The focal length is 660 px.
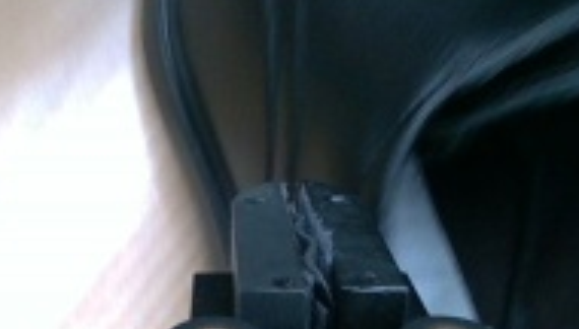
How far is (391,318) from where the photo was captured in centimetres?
8.2

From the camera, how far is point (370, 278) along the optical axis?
8.3 cm

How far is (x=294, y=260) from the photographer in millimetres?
87

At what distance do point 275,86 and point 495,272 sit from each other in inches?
3.93

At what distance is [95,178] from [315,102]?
0.06 metres

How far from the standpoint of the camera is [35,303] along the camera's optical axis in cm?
15.9

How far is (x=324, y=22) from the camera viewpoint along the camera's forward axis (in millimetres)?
186

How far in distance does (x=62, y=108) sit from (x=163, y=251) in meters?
0.05

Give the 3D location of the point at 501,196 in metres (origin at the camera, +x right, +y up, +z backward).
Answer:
(0.071, -0.012, -0.233)

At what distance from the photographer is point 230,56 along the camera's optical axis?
197 mm

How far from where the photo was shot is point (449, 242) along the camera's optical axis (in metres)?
0.22

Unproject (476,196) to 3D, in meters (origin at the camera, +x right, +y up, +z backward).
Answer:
(0.062, -0.011, -0.230)

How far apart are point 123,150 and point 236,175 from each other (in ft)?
0.11

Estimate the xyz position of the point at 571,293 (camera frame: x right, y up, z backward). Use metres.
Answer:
(0.097, -0.045, -0.235)

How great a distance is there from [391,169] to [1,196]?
10.0cm

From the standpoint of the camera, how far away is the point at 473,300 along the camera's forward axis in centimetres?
21.7

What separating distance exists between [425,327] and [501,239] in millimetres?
161

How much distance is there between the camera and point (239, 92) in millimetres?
193
